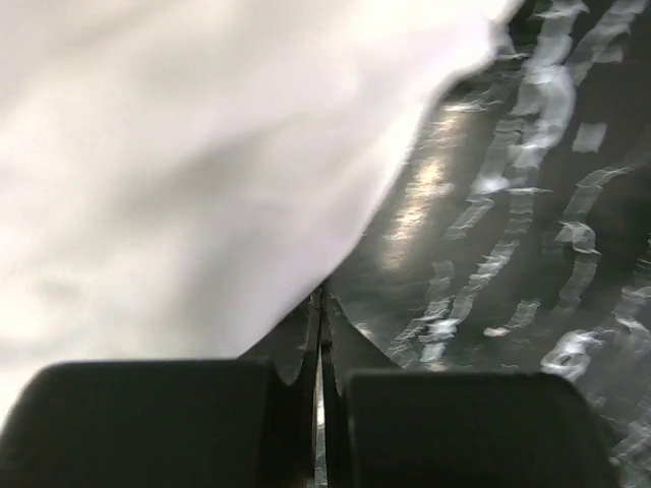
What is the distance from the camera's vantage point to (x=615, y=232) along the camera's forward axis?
6.77 inches

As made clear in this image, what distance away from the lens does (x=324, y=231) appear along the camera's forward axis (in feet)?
0.467

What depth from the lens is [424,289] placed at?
0.166m

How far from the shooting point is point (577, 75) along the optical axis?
0.129 meters

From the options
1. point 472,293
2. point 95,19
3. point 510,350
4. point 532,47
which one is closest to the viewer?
point 95,19

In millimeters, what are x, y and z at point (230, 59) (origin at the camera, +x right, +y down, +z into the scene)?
(-27, -52, 109)

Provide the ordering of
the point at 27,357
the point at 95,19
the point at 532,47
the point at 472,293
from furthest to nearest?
the point at 472,293 > the point at 27,357 > the point at 532,47 > the point at 95,19

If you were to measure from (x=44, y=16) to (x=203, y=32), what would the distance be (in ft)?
0.124

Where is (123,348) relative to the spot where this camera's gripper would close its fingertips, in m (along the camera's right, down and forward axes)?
(-0.076, 0.019, 0.001)

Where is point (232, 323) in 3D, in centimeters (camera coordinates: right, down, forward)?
(-3.7, 3.0, 15.4)

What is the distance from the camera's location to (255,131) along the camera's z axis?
119 mm

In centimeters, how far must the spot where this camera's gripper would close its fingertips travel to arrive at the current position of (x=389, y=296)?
3.1

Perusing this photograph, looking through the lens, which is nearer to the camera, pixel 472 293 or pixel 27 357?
pixel 27 357

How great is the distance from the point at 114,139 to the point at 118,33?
2.8 cm

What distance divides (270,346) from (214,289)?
6.4 cm

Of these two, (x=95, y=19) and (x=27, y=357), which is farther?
(x=27, y=357)

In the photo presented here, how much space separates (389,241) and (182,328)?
8.5 centimetres

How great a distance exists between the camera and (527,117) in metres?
0.133

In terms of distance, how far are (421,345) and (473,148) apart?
0.094 meters

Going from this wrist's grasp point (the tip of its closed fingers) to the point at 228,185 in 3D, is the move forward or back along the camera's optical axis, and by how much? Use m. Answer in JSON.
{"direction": "back", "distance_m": 0.023}

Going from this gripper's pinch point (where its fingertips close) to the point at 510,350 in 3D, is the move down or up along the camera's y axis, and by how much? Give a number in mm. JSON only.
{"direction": "down", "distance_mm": 33}

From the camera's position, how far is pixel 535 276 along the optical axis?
176mm

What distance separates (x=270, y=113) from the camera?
117mm

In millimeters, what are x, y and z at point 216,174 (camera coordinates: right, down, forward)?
(-34, -23, 123)

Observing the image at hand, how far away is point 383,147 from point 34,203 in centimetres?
11.0

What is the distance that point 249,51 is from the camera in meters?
0.109

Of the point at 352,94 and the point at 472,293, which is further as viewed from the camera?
the point at 472,293
